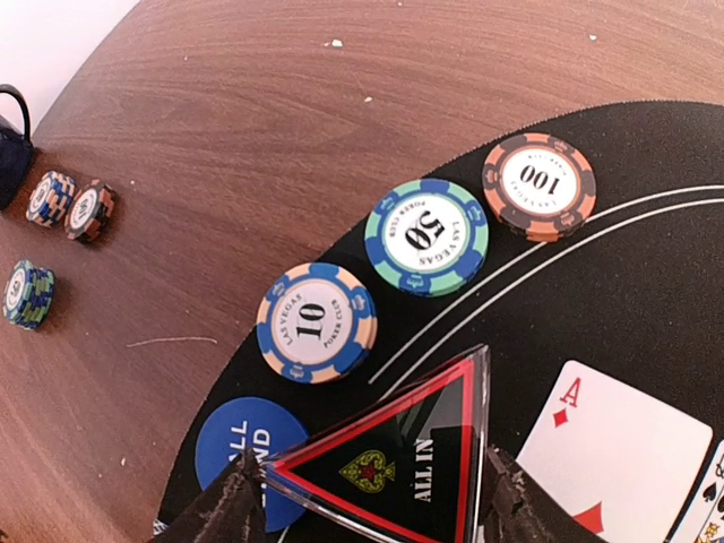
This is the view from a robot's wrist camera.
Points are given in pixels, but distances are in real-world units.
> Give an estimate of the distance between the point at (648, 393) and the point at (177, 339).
I'd say 7.0 inches.
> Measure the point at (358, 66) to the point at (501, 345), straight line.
5.9 inches
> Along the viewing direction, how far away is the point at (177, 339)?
Estimated at 5.8 inches.
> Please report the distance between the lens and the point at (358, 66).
6.9 inches, roughly.
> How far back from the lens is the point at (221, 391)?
The camera is 5.1 inches from the point at (221, 391).
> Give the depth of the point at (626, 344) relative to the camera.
It's about 4.0 inches away.
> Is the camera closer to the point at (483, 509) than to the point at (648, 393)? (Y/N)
Y
